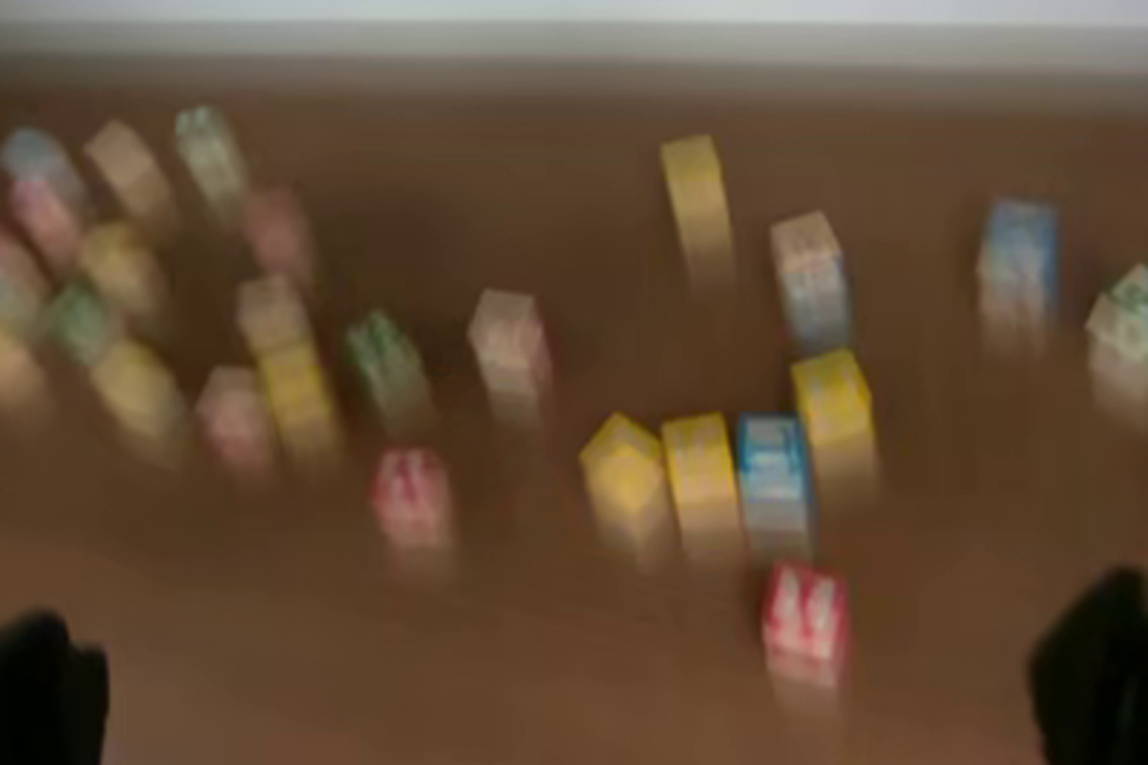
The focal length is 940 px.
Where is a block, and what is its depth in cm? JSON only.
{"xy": [700, 464], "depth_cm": 44.9}
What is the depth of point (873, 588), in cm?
42.6
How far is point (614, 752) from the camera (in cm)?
41.3
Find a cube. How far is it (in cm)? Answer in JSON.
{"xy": [809, 602], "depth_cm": 40.4}
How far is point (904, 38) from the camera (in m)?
0.601
